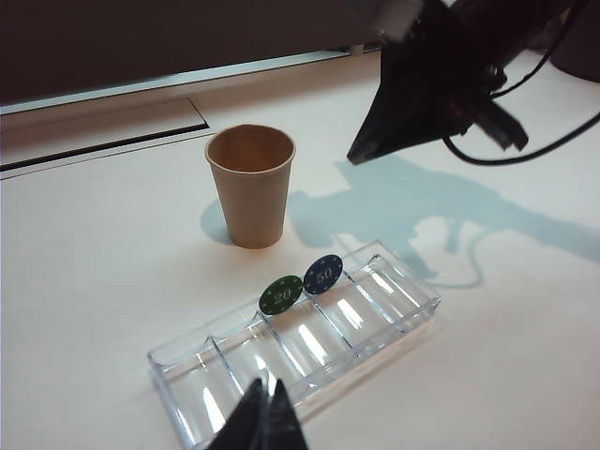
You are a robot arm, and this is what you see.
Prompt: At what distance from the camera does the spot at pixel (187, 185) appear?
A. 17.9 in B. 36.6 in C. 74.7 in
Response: A

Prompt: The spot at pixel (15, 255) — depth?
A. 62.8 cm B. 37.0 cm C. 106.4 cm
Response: B

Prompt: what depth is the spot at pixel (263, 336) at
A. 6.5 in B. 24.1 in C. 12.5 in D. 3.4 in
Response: C

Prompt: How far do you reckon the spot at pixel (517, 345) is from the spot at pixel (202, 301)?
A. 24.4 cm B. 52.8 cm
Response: A

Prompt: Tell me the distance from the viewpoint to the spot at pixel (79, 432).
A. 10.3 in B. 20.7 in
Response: A

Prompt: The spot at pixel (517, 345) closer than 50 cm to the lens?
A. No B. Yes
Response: B

